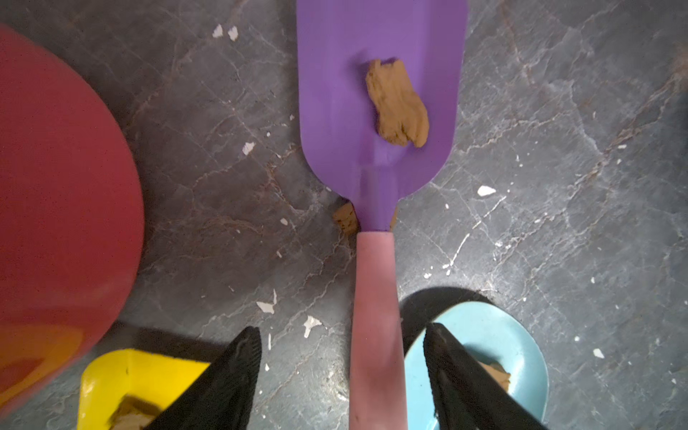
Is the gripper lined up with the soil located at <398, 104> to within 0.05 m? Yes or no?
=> No.
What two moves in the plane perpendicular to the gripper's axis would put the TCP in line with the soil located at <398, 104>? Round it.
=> 3 cm right, 8 cm up.
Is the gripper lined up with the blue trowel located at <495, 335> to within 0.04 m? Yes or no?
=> No.
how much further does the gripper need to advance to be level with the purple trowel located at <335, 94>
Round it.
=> Approximately 6 cm.
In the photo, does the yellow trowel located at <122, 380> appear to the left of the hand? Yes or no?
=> Yes.
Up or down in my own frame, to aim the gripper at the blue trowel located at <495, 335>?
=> Down.
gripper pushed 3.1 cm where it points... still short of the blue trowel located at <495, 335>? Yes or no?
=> No.
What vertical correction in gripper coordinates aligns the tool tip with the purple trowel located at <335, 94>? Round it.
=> 8 cm up.
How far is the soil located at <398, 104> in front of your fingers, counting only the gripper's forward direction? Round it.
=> Approximately 6 cm.
